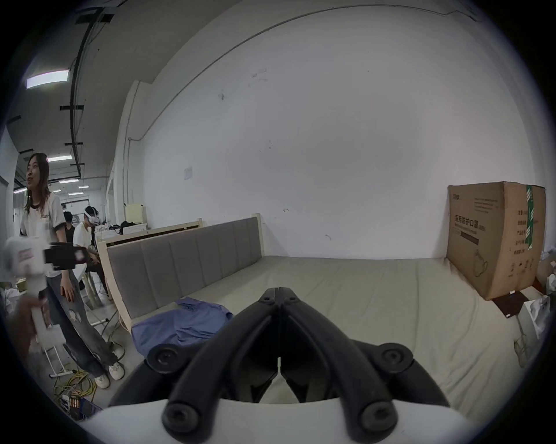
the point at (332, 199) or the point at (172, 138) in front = point at (332, 199)
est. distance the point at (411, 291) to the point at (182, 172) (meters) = 2.70
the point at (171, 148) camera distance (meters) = 2.18
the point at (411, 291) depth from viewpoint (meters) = 0.54
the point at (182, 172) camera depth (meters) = 2.05
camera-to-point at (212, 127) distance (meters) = 1.63
